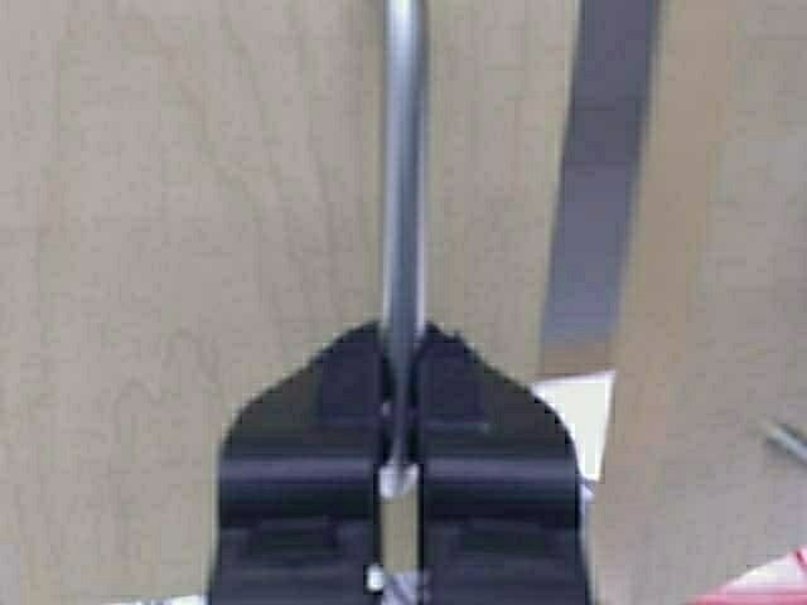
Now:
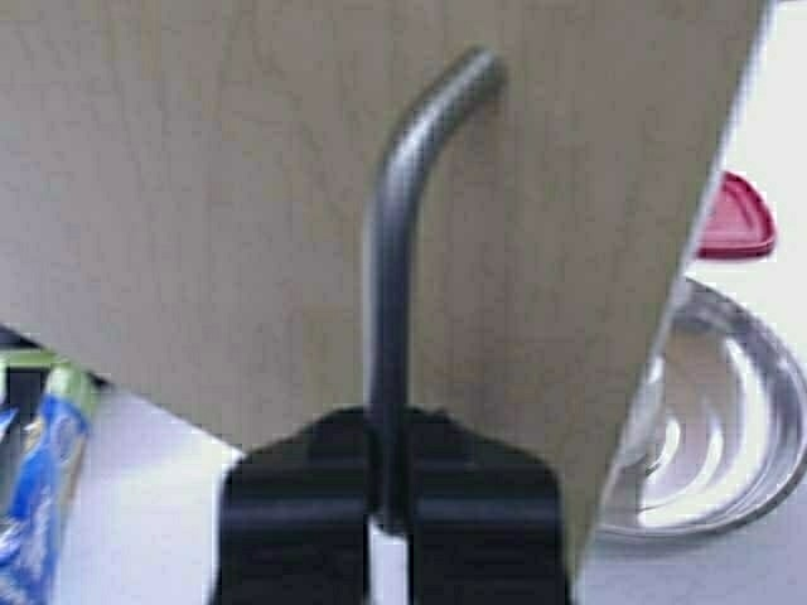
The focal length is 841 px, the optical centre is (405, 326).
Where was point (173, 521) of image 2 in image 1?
out of view
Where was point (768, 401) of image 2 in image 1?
out of view
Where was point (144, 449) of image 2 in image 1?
out of view
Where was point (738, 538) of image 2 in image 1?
out of view
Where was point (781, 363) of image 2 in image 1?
out of view
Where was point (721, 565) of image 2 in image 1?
out of view
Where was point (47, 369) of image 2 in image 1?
out of view
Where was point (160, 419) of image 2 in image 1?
out of view
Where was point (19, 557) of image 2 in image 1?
out of view
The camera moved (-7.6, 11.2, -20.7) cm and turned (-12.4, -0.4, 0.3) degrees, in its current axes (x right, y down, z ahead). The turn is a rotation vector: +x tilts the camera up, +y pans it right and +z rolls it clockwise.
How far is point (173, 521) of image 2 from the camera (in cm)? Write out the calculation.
In image 1: out of view, so can't triangulate
Depth by eye ≈ 62.6 cm
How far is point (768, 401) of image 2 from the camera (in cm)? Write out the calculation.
In image 1: out of view, so can't triangulate
Depth by eye ≈ 69.2 cm
